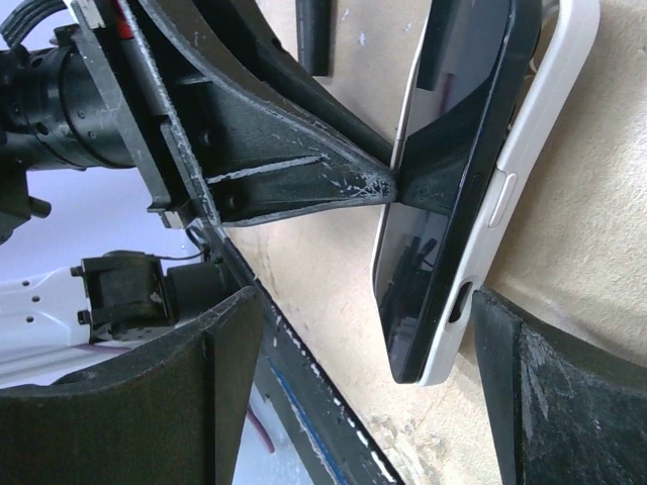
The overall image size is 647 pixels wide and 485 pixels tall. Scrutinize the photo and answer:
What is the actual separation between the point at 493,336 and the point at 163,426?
0.277 feet

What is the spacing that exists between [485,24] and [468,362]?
133mm

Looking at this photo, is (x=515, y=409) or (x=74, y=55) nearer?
(x=515, y=409)

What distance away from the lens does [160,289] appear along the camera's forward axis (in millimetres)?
468

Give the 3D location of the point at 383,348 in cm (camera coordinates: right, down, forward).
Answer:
(3.5, 6.1, 25.0)

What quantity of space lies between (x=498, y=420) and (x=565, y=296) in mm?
51

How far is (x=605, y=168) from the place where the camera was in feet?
0.39

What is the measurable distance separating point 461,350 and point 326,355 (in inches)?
6.03

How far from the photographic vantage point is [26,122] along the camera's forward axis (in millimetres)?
206

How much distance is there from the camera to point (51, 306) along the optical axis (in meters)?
0.41

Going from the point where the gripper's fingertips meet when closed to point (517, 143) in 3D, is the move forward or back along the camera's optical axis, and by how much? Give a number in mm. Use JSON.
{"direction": "back", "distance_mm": 29}

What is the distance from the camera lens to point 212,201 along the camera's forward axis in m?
0.19

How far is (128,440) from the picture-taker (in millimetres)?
70

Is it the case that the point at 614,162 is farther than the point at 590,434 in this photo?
Yes

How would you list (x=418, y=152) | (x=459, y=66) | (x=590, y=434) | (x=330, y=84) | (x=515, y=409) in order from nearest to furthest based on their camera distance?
1. (x=590, y=434)
2. (x=515, y=409)
3. (x=459, y=66)
4. (x=418, y=152)
5. (x=330, y=84)

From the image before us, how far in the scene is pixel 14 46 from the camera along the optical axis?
20.2 centimetres

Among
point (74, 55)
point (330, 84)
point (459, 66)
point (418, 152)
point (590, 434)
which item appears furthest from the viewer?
point (330, 84)

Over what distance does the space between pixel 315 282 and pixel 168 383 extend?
0.24 metres

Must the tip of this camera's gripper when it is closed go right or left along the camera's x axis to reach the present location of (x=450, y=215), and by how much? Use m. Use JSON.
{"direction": "right", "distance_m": 0.025}

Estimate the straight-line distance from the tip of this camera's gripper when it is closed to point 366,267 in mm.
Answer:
103

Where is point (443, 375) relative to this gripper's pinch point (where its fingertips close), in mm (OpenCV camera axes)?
(32, 34, 17)

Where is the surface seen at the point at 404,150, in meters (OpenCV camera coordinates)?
(0.033, -0.037, 0.173)

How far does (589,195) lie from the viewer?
0.406ft

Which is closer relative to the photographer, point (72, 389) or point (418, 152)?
point (72, 389)

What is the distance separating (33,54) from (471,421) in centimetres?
25.5

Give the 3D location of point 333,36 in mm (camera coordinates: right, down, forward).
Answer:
(6, -114, 245)

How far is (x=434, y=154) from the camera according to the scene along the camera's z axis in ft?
0.49
